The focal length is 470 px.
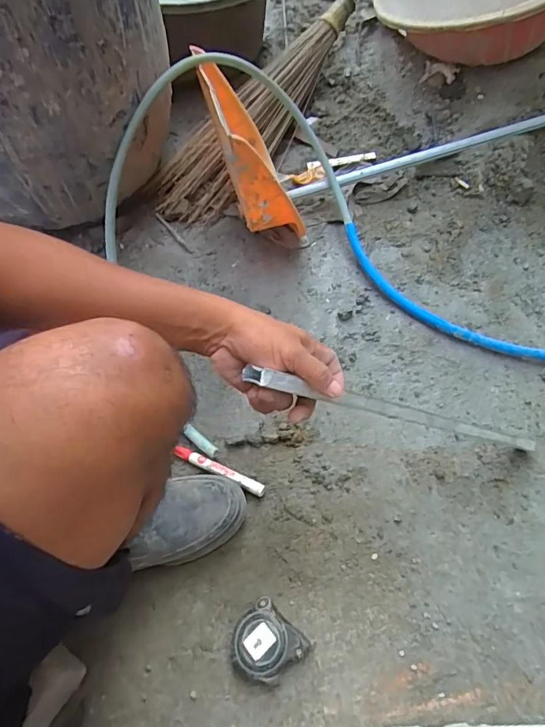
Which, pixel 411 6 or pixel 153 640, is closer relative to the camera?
pixel 153 640

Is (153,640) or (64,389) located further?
(153,640)

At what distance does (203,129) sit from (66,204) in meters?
0.323

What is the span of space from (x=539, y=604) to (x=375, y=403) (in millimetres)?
331

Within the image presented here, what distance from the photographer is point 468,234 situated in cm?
87.9

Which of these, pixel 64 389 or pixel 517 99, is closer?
pixel 64 389

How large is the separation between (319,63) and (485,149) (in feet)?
1.341

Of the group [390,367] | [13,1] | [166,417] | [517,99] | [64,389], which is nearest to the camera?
[64,389]

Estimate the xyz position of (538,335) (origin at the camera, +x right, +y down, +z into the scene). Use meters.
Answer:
(0.473, -0.052, 0.795)

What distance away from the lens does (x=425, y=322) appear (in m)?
0.779

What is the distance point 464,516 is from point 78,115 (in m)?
0.786

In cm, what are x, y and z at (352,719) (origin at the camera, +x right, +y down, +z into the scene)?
(9.1, 38.6, 55.1)

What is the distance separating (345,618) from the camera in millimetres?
599

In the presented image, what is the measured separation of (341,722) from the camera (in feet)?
1.818

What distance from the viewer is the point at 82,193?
2.614 feet

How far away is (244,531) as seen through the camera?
661 mm

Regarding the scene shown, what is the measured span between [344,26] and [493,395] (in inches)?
37.11

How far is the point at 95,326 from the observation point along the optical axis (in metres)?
0.283

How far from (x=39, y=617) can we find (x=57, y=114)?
2.037ft

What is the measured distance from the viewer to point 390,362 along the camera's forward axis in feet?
2.526

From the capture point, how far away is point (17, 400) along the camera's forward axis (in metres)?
0.256

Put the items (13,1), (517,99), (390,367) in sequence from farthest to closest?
(517,99), (390,367), (13,1)

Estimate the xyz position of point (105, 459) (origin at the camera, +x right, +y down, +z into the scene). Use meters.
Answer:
(-0.087, 0.049, 0.266)
